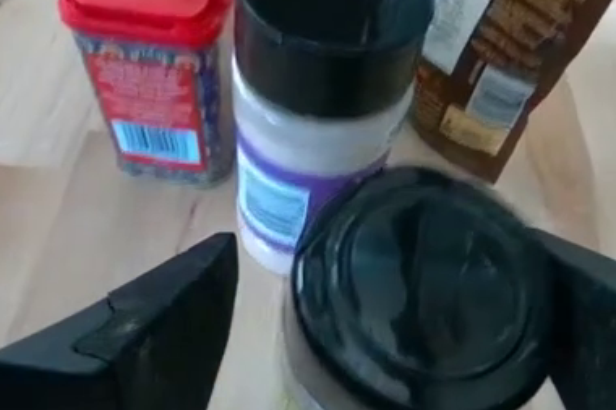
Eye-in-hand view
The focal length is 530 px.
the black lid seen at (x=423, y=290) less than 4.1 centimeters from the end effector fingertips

Yes

